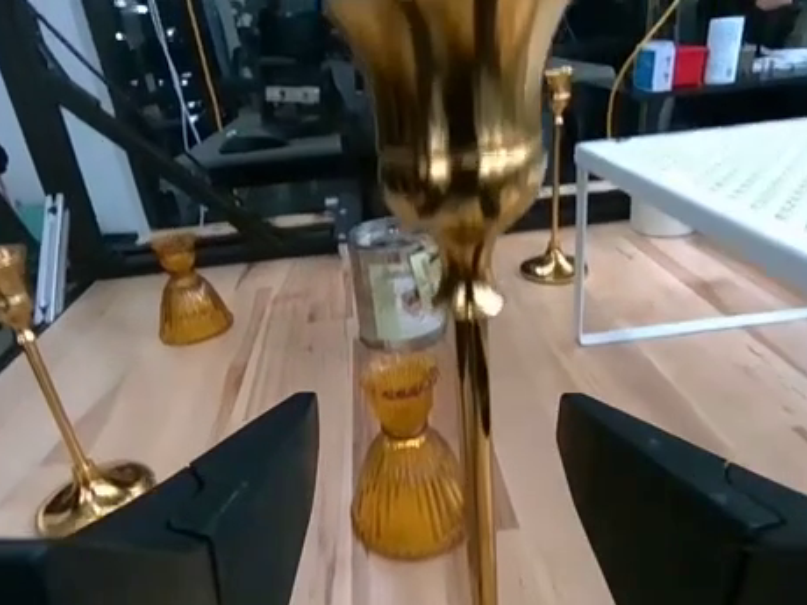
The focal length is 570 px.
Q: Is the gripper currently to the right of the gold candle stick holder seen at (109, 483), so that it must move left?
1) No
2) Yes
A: 2)
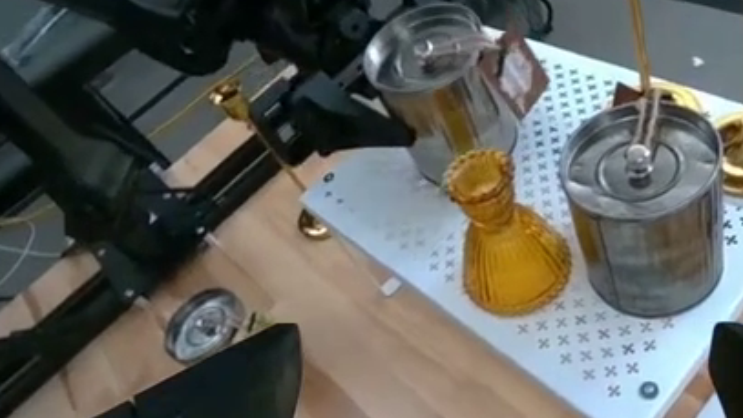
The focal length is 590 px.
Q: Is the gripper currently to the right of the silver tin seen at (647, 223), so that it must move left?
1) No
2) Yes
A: 1)
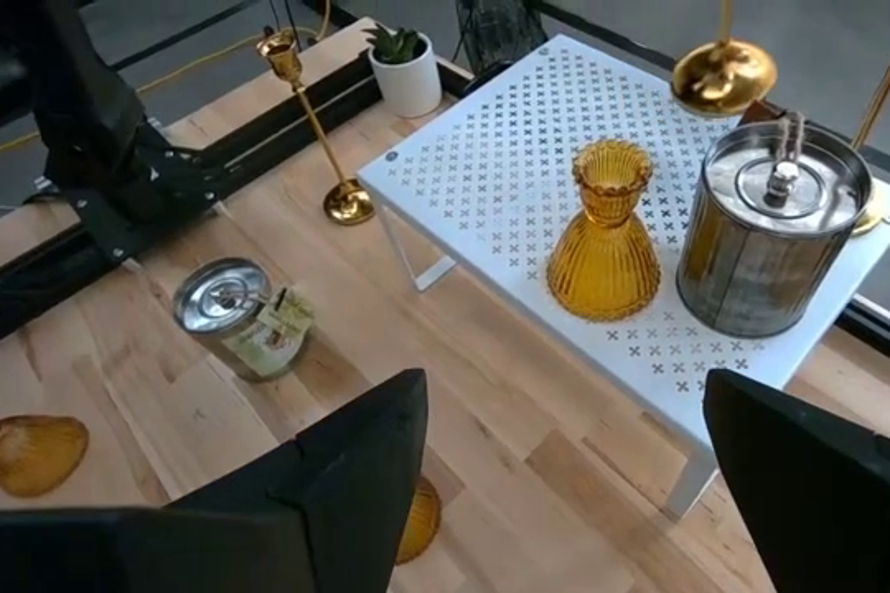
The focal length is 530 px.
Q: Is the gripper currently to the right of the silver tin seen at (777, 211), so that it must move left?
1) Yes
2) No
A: 2)
